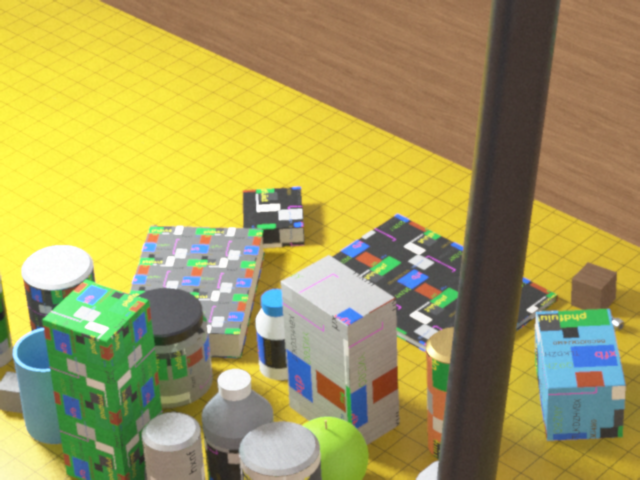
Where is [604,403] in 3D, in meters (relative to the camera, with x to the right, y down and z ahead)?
(0.278, 0.159, 2.028)

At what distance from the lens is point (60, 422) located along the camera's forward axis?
6.578 feet

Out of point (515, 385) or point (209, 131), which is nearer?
point (515, 385)

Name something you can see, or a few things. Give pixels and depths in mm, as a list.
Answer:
- block [593,287]: 2197 mm
- book [207,276]: 2246 mm

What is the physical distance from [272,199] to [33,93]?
429 millimetres

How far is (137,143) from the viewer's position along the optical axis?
2.526 metres

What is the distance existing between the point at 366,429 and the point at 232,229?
1.182ft

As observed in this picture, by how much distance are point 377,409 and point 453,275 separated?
0.881 feet

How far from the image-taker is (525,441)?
6.747 ft

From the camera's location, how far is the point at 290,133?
8.298ft

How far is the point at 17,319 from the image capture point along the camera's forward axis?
2.254 meters

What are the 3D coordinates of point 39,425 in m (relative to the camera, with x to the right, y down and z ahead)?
(-0.280, 0.185, 2.075)

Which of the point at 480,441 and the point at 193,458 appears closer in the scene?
the point at 480,441

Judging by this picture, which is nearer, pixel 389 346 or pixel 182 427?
pixel 182 427

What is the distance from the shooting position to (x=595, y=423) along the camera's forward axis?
2043 mm

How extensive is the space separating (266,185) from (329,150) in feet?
0.334

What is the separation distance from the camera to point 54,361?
1.958 metres

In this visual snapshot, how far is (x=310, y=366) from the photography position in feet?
6.712
